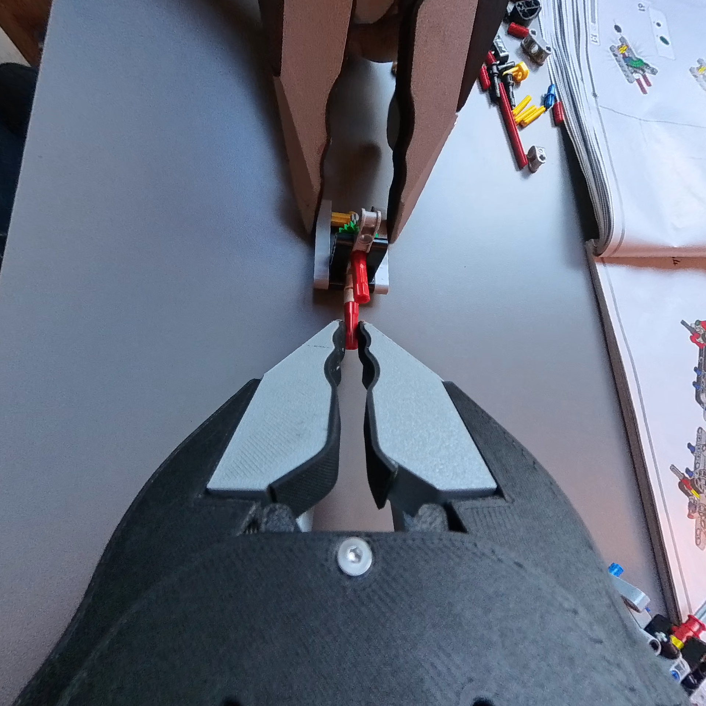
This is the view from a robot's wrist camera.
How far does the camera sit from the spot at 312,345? 114 mm
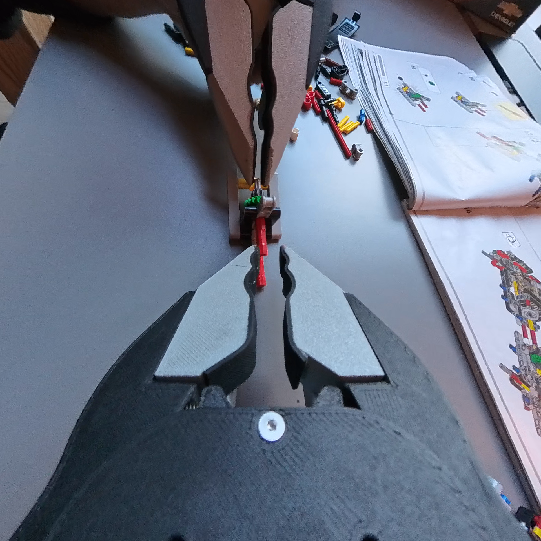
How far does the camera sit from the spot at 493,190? 214 mm
